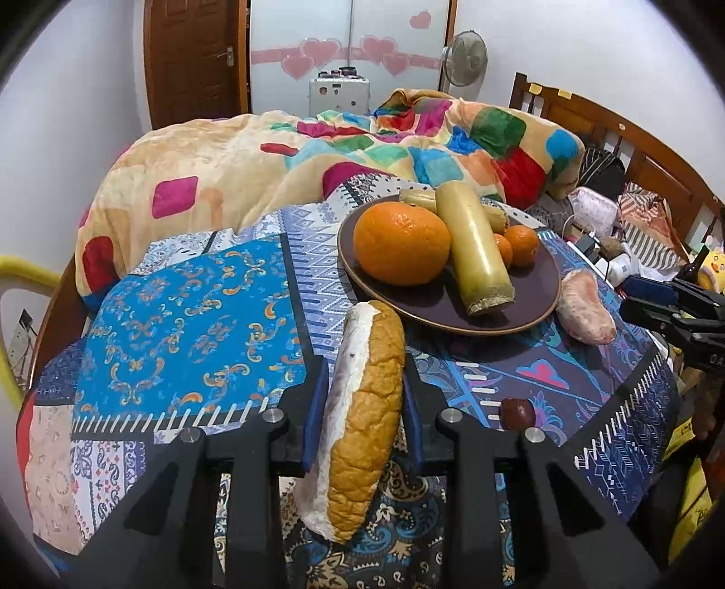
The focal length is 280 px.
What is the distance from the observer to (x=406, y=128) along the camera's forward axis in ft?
2.866

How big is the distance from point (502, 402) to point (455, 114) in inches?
31.66

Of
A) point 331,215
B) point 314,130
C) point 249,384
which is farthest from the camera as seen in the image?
point 314,130

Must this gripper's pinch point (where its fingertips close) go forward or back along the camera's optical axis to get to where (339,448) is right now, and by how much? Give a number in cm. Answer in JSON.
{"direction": "back", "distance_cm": 5.2}

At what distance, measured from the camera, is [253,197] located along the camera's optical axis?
403 millimetres

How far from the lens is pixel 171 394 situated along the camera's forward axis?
0.136 m

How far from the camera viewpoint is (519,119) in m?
0.525

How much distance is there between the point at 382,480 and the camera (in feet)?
0.371

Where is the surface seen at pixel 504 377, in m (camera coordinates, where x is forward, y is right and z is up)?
(0.154, 0.089, -0.054)

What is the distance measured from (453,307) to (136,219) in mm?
531

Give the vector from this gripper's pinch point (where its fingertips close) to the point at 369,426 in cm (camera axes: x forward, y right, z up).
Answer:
(-4.9, 0.2, -0.8)

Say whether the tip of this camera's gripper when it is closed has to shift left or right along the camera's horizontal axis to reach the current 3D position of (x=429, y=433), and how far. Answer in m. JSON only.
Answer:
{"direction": "right", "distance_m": 0.019}

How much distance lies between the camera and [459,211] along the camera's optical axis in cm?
18.9

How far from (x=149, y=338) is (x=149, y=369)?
29 mm

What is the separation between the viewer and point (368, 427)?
8.2cm

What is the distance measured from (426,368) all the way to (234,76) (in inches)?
102.41

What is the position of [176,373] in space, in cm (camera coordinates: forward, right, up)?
(14.7, -12.2, -5.3)

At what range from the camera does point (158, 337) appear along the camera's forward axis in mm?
165

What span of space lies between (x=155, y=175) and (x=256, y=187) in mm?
236

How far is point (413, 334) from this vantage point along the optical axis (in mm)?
177

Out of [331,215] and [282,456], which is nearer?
[282,456]

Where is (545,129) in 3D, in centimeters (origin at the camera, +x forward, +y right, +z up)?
(48.2, 44.2, 39.6)

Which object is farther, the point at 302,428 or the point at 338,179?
the point at 338,179

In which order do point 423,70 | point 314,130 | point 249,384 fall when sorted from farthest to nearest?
point 423,70, point 314,130, point 249,384

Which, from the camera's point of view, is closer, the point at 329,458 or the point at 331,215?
the point at 329,458

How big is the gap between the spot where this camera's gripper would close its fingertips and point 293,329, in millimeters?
69

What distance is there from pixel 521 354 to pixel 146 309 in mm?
292
